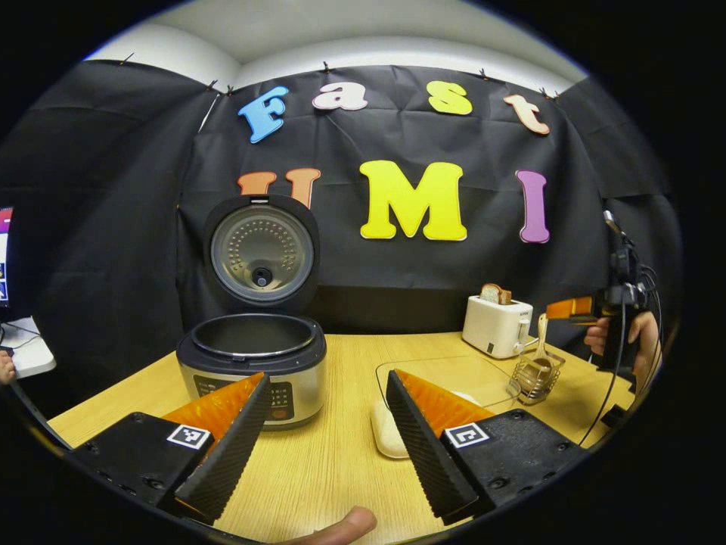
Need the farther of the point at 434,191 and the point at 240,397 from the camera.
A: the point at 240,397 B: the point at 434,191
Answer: B: the point at 434,191
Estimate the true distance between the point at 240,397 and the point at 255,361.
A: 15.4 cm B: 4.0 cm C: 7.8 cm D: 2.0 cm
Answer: A: 15.4 cm
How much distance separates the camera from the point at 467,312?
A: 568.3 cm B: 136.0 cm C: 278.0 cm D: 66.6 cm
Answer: D: 66.6 cm
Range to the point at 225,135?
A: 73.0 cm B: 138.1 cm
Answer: A: 73.0 cm
